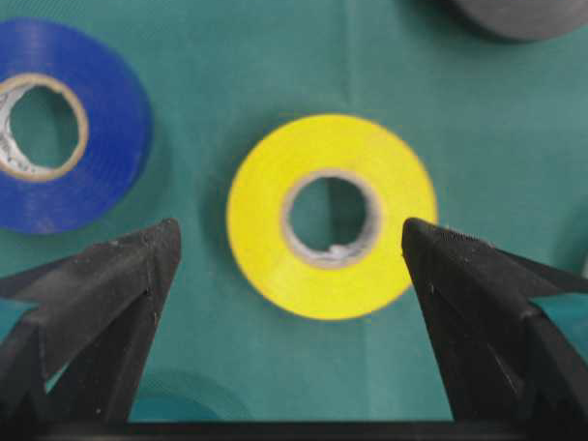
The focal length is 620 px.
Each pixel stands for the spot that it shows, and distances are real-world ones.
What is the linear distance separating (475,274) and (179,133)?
147 millimetres

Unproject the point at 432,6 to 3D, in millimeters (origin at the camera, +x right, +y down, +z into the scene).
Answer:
(52, -81, 231)

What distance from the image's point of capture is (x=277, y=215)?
0.224 metres

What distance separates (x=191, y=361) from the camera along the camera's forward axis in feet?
0.817

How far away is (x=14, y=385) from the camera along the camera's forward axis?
3.39 inches

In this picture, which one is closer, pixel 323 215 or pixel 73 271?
pixel 73 271

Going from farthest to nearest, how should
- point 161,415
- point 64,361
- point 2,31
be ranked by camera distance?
point 161,415 → point 2,31 → point 64,361

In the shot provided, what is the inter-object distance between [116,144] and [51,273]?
0.366ft

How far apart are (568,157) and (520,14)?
0.061 meters

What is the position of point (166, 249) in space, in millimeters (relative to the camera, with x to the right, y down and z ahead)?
(-32, 7, 153)

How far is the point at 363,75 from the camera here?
0.234 metres

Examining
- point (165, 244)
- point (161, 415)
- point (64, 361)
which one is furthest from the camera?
point (161, 415)

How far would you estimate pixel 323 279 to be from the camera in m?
0.227

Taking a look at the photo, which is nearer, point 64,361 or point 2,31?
point 64,361

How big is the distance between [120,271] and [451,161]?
0.516 feet

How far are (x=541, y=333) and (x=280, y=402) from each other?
0.574ft

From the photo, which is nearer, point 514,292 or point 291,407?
point 514,292

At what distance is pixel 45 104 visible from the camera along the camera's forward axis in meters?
0.230

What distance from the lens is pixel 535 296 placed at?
0.342 ft

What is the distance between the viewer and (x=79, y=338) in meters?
0.102

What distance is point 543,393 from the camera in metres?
0.094

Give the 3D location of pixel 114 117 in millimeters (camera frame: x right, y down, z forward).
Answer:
(-63, -36, 216)

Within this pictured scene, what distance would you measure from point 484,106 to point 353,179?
2.41 inches
